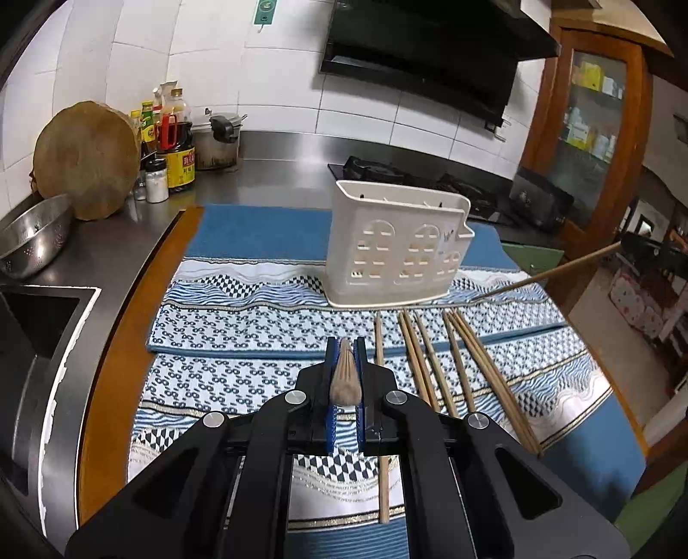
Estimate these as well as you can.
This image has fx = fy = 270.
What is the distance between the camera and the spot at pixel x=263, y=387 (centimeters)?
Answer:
23
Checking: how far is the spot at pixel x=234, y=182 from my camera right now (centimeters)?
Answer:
70
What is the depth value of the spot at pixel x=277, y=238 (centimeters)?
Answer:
43
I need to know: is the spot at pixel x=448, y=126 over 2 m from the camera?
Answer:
nope
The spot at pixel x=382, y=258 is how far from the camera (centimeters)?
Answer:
30
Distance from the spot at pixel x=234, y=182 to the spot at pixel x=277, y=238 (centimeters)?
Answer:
41
